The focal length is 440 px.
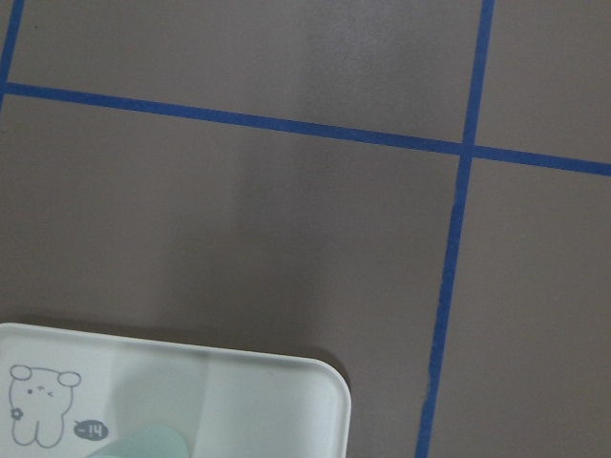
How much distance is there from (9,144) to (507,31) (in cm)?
43.5

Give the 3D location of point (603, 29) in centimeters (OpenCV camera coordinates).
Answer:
(25.0, -16.7, 36.7)

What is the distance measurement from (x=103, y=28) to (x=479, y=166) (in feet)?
1.125

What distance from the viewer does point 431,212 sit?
363 mm

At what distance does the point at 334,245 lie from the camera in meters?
0.364

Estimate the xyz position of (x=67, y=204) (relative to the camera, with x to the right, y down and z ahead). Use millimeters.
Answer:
(-202, -19, 373)

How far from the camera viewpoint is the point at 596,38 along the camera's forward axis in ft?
1.204

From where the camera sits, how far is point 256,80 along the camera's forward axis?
37.5 cm

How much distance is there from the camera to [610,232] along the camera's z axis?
0.357 metres

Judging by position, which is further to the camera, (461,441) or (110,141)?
(110,141)

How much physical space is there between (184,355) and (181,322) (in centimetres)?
2.7

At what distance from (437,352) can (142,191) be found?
0.278m

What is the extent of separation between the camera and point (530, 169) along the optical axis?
1.188 ft

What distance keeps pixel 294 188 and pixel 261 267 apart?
7.2cm

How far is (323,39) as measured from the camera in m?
0.375

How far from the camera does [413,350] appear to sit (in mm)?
356

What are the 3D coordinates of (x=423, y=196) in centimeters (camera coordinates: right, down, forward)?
(9.7, -2.6, 36.4)

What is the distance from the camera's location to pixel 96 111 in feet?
1.237

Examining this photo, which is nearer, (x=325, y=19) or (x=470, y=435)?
(x=470, y=435)

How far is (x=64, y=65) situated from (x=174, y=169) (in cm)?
13.5
